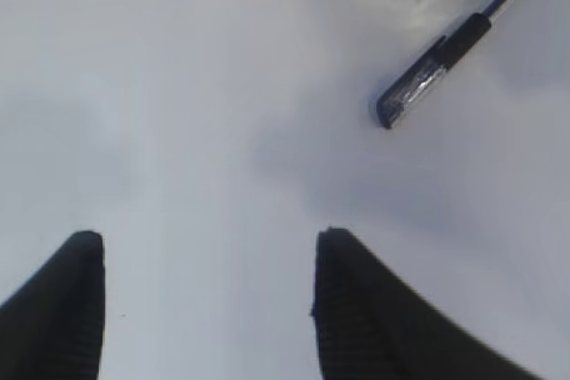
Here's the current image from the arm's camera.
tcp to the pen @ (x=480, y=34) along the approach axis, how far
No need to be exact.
0.18 metres
